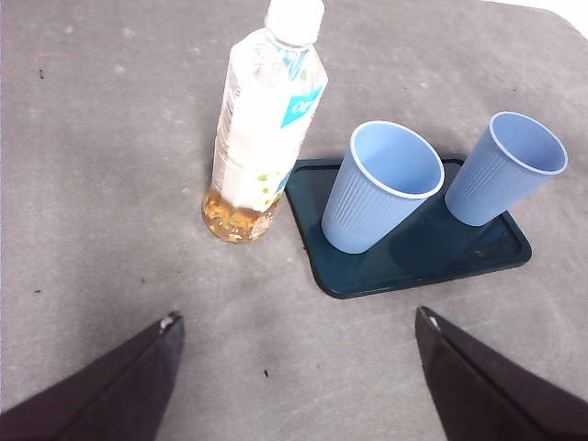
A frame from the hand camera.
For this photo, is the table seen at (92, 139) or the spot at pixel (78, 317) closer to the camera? The spot at pixel (78, 317) is closer to the camera.
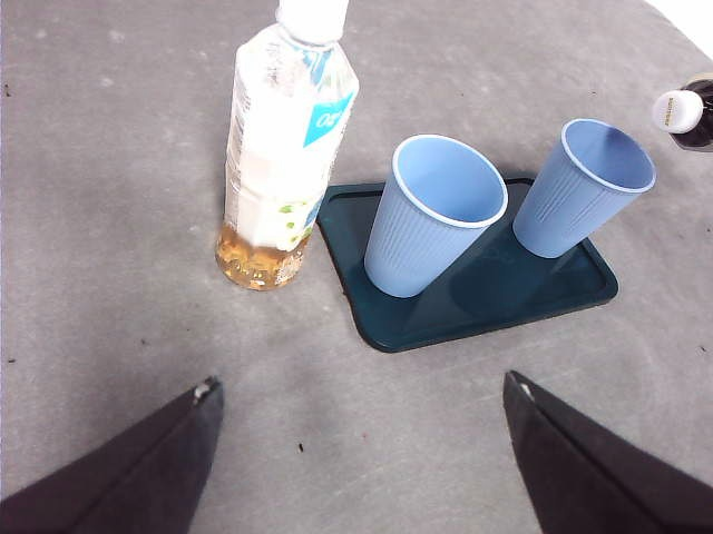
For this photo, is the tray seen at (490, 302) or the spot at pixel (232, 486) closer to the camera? The spot at pixel (232, 486) is closer to the camera.
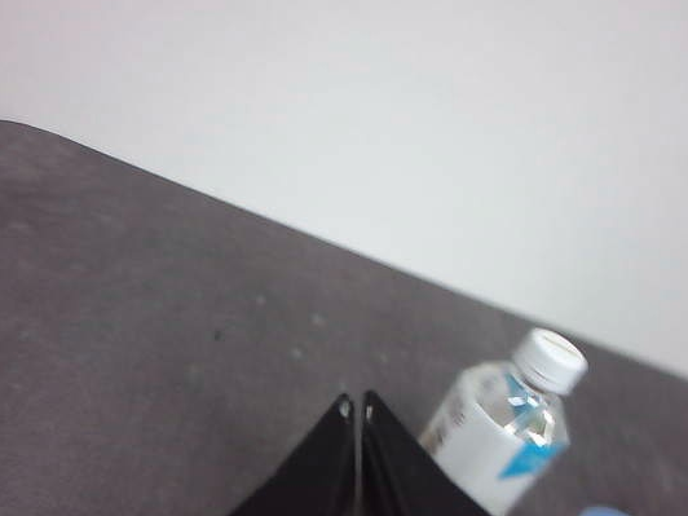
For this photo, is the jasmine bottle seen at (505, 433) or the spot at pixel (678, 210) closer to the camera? The jasmine bottle seen at (505, 433) is closer to the camera.
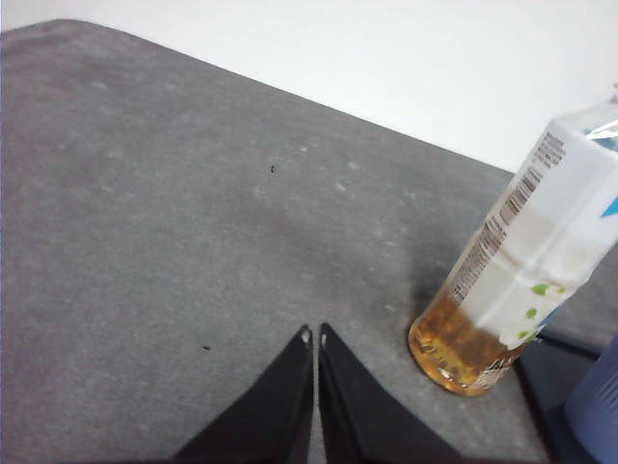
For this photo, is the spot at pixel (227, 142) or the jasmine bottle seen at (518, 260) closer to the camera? The jasmine bottle seen at (518, 260) is closer to the camera.
